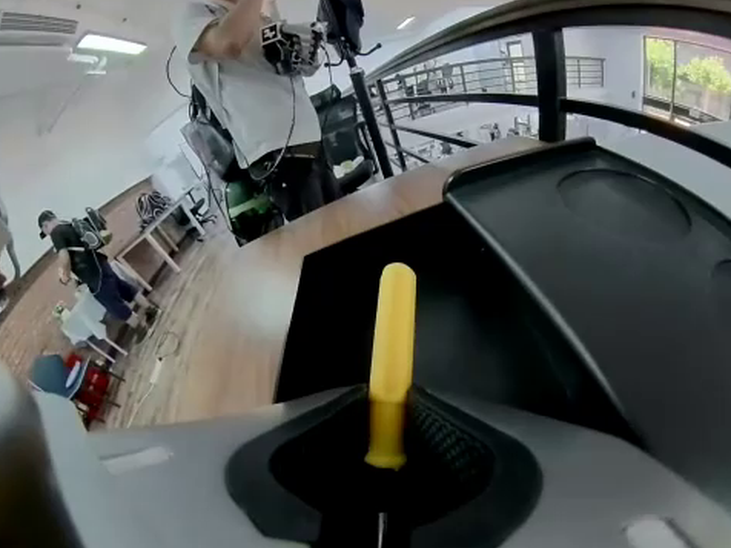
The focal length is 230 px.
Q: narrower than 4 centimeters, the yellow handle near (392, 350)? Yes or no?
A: Yes.
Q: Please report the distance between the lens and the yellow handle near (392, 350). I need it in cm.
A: 10
